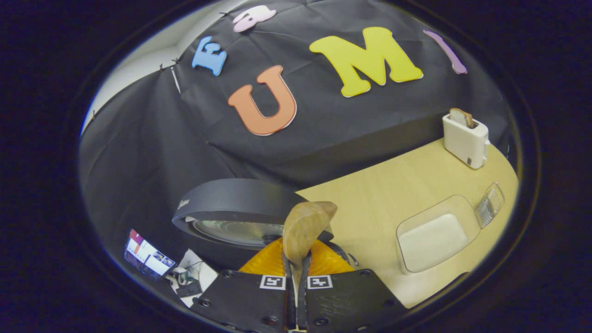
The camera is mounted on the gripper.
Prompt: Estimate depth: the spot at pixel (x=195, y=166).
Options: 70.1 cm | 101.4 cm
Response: 70.1 cm

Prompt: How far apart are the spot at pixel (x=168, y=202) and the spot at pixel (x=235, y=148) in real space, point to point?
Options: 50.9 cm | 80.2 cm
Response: 50.9 cm

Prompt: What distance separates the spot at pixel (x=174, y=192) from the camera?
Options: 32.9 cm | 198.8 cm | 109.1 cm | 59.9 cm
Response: 59.9 cm

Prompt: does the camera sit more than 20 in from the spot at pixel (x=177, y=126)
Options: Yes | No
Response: Yes

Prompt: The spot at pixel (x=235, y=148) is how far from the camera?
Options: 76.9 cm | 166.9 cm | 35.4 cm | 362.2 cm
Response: 76.9 cm

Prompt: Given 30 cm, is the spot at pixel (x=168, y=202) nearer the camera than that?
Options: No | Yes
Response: No

